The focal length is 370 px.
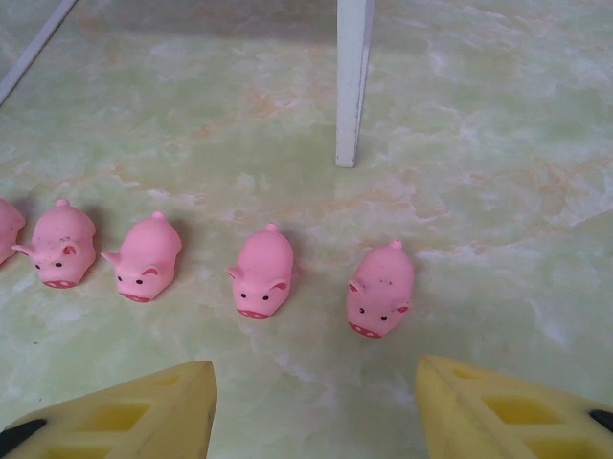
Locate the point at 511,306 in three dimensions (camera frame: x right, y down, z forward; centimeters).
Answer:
(11.1, 4.2, 20.3)

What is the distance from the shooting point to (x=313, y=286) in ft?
0.700

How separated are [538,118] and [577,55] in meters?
0.081

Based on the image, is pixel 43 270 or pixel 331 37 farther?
pixel 331 37

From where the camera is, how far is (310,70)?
0.297m

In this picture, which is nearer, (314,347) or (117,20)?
(314,347)

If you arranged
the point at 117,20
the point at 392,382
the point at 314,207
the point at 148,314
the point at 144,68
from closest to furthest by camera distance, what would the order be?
the point at 392,382, the point at 148,314, the point at 314,207, the point at 144,68, the point at 117,20

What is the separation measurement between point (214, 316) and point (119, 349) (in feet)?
0.175

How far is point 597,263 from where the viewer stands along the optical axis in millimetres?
213

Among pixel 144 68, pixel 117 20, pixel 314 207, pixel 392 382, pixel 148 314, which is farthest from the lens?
pixel 117 20

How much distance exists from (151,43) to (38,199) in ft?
0.543

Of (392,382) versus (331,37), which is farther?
(331,37)

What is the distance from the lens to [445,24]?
317 millimetres

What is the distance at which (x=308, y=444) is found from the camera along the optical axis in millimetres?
177

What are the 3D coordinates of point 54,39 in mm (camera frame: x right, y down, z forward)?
(-228, -170, 329)

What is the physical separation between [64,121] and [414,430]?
31.5 centimetres

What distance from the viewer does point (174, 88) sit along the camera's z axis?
29.4 cm

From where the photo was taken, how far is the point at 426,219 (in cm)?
23.0

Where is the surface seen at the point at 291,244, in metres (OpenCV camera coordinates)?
(-0.011, 0.009, 0.226)

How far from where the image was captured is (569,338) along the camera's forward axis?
19.4 centimetres

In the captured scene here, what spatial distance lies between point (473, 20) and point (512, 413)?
345mm

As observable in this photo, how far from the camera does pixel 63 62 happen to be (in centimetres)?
31.5

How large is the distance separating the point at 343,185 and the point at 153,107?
0.528ft
